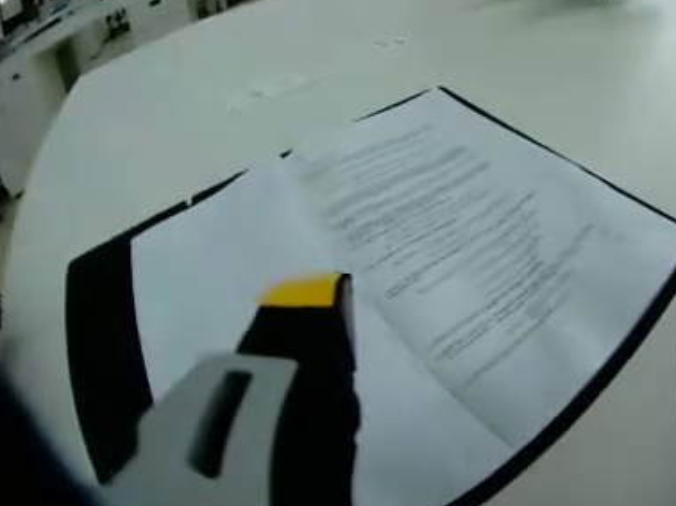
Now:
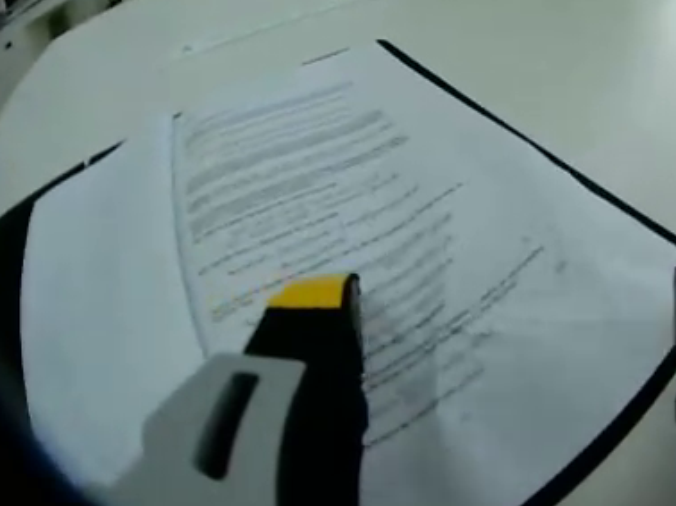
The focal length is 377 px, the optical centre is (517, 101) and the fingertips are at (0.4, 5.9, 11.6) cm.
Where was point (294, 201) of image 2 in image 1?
[424, 212]
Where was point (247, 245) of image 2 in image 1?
[401, 245]
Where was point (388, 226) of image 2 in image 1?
[495, 221]
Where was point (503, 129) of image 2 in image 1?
[550, 153]
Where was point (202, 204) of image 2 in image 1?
[349, 223]
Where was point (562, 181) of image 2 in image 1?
[599, 187]
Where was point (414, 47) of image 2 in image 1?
[465, 90]
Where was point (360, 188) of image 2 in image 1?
[468, 200]
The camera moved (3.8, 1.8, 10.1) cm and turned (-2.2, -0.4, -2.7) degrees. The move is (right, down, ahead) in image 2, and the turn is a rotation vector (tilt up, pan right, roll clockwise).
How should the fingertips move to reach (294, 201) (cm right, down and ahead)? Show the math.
Match in image 1: (424, 212)
Lens distortion: too large to triangulate
Depth by eye ~ 15.1 cm
Right of the camera ~ -10.6 cm
Down from the camera ~ 4.7 cm
Offset = (right, down, depth) - fingertips = (-10.6, 4.7, 15.1) - (0.4, 5.9, 11.6) = (-11.0, -1.2, 3.5) cm
Between the fingers? no
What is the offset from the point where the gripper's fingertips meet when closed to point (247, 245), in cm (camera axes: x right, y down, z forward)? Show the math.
Match in image 1: (401, 245)
Lens distortion: too large to triangulate
Depth by eye ~ 12.5 cm
Right of the camera ~ -11.8 cm
Down from the camera ~ 6.3 cm
Offset = (right, down, depth) - fingertips = (-11.8, 6.3, 12.5) - (0.4, 5.9, 11.6) = (-12.2, 0.4, 0.9) cm
Between the fingers? no
